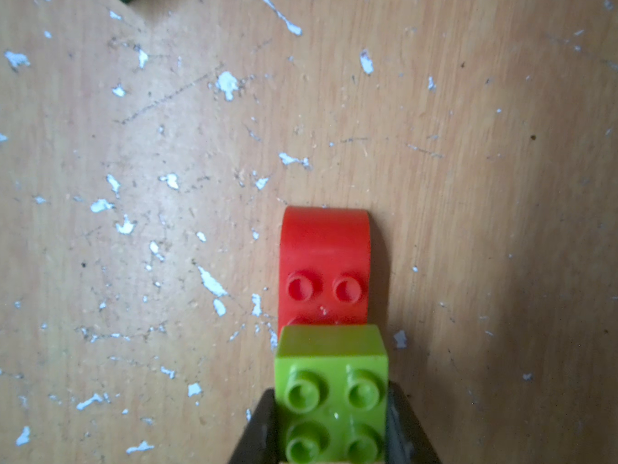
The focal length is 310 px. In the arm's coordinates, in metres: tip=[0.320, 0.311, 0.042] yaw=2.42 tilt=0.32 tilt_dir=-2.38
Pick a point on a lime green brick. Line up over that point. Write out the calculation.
Lime green brick: at (331, 409)
Going straight down, the gripper lands at: (323, 404)
Error right in the picture ≈ 0.002 m
Error up in the picture ≈ 0.006 m
Picture right, in the arm's axes = (cos(yaw), sin(yaw)) = (cos(2.42), sin(2.42)) = (-0.751, 0.661)
Picture up, in the arm's axes = (-sin(yaw), cos(yaw)) = (-0.661, -0.751)
Move = error right × picture right + error up × picture up = 0.002 × (-0.751, 0.661) + 0.006 × (-0.661, -0.751) = (-0.005, -0.003) m
Goal = tip + move = (0.320, 0.311) + (-0.005, -0.003) = (0.315, 0.308) m
Distance to move = √((-0.005)² + (-0.003)²) = 0.006 m
Lined up before the move (within 0.02 m)? 0.006 < 0.02, so yes
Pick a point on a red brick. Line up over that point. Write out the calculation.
Red brick: at (324, 261)
Going straight down, the gripper lands at: (323, 404)
Error right in the picture ≈ 0.000 m
Error up in the picture ≈ 0.038 m
Picture right, in the arm's axes = (cos(yaw), sin(yaw)) = (cos(2.42), sin(2.42)) = (-0.751, 0.661)
Picture up, in the arm's axes = (-sin(yaw), cos(yaw)) = (-0.661, -0.751)
Move = error right × picture right + error up × picture up = 0.000 × (-0.751, 0.661) + 0.038 × (-0.661, -0.751) = (-0.025, -0.029) m
Goal = tip + move = (0.320, 0.311) + (-0.025, -0.029) = (0.295, 0.282) m
Distance to move = √((-0.025)² + (-0.029)²) = 0.038 m
Lined up before the move (within 0.02 m)? 0.038 ≥ 0.02, so no
